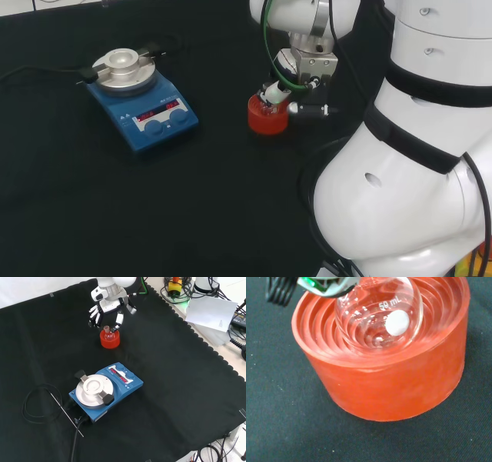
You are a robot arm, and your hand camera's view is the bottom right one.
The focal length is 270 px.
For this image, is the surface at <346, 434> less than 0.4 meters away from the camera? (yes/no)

Yes.

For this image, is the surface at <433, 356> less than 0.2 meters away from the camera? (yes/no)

Yes.

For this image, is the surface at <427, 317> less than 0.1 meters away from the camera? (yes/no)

No.

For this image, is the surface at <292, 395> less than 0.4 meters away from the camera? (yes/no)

Yes.

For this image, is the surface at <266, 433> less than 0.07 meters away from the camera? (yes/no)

No.

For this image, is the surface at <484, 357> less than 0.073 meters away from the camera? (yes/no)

No.

